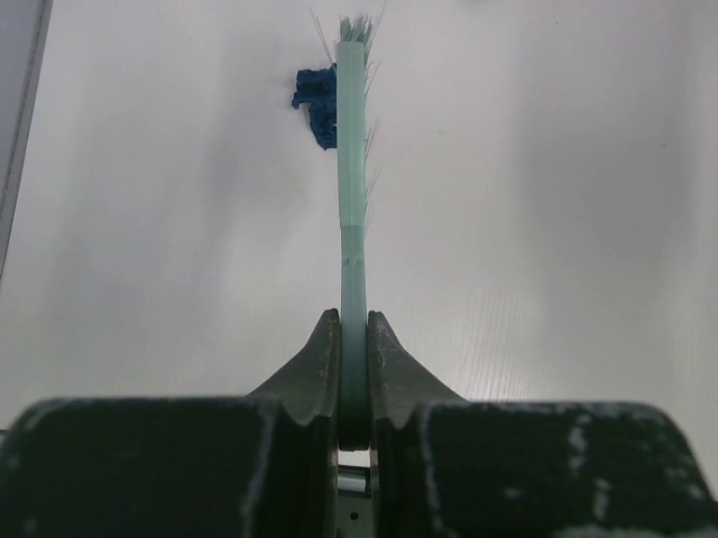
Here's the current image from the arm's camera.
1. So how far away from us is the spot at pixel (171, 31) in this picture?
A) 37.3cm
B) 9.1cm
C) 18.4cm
A
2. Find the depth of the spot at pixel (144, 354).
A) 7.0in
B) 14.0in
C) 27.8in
B
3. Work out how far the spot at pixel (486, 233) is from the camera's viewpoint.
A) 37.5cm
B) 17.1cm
A
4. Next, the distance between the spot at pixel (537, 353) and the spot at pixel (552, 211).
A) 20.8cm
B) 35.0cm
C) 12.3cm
C
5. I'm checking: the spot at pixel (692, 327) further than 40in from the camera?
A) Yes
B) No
B
